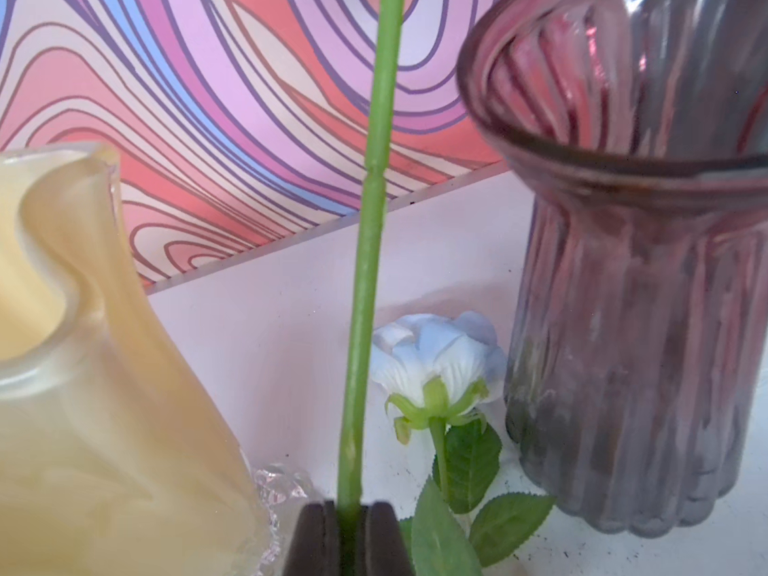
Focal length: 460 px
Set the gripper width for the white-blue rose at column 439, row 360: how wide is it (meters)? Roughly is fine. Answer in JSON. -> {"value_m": 0.07}
